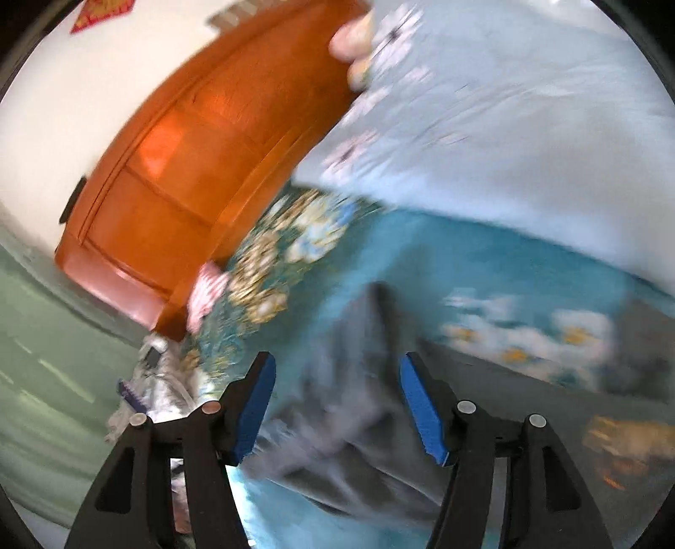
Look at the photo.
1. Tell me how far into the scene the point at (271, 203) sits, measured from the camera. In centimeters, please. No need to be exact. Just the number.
77
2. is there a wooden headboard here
Yes
